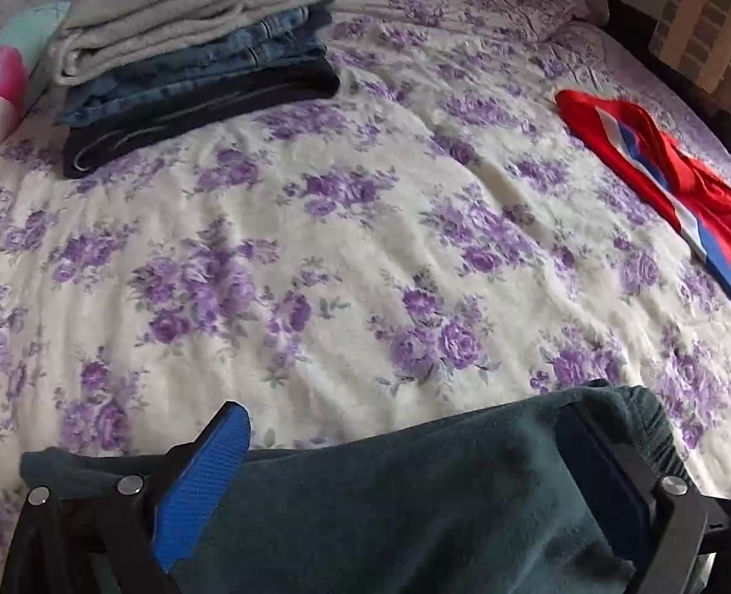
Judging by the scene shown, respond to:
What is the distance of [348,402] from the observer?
14.4 centimetres

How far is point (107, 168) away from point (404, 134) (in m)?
0.231

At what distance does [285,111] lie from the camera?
27.1 cm

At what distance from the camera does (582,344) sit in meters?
0.164

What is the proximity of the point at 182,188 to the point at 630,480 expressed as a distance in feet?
0.842

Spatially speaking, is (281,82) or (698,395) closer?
(698,395)

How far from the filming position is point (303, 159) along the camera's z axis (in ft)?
0.757

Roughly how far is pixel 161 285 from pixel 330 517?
0.137 m

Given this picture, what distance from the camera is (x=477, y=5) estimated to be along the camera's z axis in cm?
47.4

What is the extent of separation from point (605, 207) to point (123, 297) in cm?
32.5

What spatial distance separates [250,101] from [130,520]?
302mm

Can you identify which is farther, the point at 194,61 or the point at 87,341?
the point at 194,61

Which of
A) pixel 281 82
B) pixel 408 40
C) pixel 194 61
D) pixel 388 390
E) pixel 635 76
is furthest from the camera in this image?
pixel 635 76

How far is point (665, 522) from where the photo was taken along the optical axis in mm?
46

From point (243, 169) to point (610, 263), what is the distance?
0.794 feet

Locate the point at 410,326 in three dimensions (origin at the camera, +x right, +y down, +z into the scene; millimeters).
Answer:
(20, 13, 164)

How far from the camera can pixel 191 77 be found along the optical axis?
0.238 m

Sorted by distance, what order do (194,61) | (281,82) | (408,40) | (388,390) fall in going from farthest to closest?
1. (408,40)
2. (281,82)
3. (194,61)
4. (388,390)

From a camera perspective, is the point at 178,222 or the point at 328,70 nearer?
the point at 178,222

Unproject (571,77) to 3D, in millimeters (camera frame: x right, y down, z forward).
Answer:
(296, -331, 430)

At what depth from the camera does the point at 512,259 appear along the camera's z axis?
0.194 metres

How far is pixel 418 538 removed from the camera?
0.298 feet

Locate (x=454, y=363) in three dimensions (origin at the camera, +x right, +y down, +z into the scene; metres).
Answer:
(0.038, 0.028, 0.155)
